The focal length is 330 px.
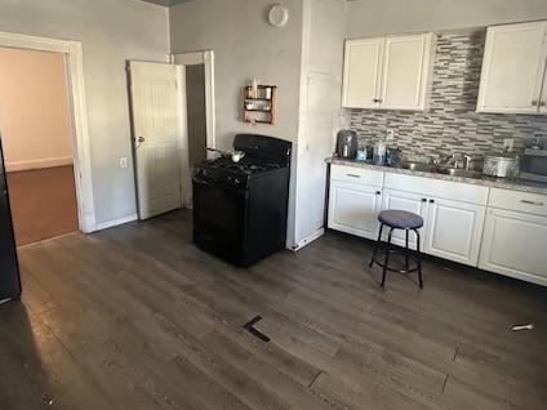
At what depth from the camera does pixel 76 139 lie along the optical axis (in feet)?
11.6

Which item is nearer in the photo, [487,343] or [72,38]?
[487,343]

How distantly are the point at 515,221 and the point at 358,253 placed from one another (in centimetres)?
139

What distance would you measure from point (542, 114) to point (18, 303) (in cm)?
443

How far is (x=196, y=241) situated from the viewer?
3524 mm

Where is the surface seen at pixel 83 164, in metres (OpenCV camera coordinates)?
(-2.12, -0.47, 3.65)

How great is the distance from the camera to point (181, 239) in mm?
3768

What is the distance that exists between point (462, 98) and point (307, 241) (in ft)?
6.99

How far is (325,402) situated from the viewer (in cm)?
190

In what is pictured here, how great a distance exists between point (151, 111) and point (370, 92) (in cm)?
262

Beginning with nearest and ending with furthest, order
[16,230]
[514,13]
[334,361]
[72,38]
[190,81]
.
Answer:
[334,361] < [514,13] < [72,38] < [16,230] < [190,81]

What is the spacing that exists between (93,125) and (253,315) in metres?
2.74

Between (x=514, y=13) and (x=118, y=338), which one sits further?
(x=514, y=13)

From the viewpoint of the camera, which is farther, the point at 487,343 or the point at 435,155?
the point at 435,155

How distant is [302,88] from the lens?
10.2ft

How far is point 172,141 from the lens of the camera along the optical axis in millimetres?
4385

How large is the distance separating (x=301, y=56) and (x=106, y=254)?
271 centimetres

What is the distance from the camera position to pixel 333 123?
3744 mm

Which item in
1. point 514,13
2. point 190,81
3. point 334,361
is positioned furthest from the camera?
point 190,81

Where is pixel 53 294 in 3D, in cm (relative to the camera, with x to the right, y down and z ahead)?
(-174, 69, 271)

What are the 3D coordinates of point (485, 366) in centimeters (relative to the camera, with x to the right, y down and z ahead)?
(128, 95, 217)

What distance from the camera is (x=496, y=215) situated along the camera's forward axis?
2889mm

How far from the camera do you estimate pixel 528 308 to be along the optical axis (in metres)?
2.72
